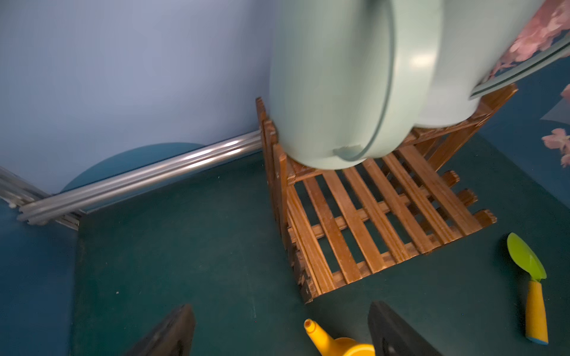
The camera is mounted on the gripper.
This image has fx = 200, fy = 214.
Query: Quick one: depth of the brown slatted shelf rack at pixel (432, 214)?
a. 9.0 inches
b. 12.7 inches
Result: b
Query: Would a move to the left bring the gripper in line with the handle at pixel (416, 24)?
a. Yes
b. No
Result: b
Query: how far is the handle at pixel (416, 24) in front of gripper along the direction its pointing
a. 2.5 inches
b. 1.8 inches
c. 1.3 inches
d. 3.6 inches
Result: a
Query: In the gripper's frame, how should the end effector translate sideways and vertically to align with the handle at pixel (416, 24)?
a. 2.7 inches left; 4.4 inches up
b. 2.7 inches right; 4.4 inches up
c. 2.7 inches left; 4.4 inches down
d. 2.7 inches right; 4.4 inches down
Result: b
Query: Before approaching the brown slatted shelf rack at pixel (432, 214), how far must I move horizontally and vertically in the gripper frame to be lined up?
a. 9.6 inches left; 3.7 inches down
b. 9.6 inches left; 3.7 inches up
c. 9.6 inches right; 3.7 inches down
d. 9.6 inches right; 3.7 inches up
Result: c
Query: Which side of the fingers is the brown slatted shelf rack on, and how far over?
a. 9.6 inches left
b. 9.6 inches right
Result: b
